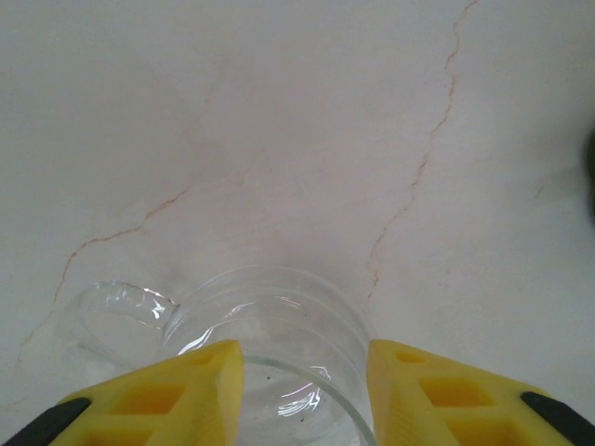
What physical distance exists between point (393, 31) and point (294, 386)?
0.19 m

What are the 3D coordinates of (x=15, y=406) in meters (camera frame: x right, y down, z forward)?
(-0.148, 0.096, 0.189)

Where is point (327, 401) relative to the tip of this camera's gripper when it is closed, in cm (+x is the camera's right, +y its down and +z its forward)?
(1.4, 5.7, 9.2)

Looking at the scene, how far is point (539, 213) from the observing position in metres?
0.18

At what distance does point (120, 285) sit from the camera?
0.19 m

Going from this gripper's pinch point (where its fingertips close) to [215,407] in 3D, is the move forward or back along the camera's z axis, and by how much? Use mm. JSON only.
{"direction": "back", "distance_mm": 23}

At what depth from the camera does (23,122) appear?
0.19m

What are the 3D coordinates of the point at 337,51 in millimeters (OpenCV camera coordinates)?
(20, -88, 187)

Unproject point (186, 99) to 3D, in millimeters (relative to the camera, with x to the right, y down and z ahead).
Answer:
(-58, -63, 188)

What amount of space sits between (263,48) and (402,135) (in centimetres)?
8.4

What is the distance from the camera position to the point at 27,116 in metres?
0.19

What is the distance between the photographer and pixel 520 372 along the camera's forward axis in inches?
7.26

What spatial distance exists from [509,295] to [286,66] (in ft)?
0.54

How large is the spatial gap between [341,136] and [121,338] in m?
0.15

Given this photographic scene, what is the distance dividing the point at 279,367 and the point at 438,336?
0.08m

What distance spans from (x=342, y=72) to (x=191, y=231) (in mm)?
113

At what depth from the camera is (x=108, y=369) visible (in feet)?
0.62

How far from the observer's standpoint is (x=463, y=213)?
0.608 feet

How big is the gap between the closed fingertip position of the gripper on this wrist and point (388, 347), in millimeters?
22

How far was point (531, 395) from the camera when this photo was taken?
0.06 meters

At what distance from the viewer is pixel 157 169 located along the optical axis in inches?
7.41

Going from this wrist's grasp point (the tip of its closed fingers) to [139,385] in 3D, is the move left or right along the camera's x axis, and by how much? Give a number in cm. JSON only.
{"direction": "left", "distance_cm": 3.2}
